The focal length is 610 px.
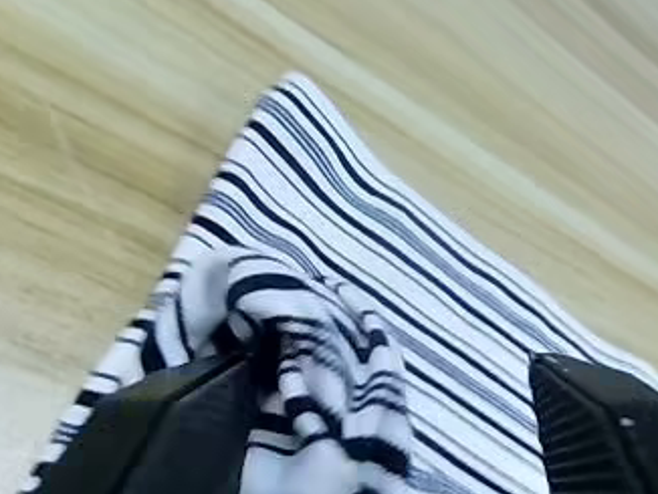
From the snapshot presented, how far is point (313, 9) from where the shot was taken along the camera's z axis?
0.806ft

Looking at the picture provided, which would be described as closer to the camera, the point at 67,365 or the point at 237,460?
the point at 237,460

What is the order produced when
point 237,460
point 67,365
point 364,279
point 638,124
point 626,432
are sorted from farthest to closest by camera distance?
point 638,124 → point 364,279 → point 67,365 → point 237,460 → point 626,432

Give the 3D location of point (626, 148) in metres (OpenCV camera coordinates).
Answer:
(0.167, -0.056, 0.337)

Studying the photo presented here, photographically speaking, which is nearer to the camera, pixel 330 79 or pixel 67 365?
pixel 67 365

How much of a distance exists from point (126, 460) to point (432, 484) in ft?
0.367

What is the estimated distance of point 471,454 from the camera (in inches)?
6.63

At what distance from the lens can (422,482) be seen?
0.507ft

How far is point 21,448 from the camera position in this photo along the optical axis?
0.119 m

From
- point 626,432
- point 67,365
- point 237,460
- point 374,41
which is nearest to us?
point 626,432

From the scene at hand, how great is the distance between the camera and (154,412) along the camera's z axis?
0.072 meters

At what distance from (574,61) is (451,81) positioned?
4.96 inches

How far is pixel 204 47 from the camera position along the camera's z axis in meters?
0.203

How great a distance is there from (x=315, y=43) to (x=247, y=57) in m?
0.034

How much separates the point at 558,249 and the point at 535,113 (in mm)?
82

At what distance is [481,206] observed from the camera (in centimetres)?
23.6

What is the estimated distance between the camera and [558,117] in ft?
1.019

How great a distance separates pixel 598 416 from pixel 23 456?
4.13 inches

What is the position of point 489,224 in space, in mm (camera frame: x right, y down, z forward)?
(62, -9, 232)

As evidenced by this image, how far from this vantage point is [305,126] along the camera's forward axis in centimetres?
20.4

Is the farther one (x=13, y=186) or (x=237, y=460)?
(x=13, y=186)

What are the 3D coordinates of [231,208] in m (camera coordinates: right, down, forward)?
(-0.025, -0.010, 0.170)

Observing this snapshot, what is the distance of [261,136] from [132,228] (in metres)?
0.052
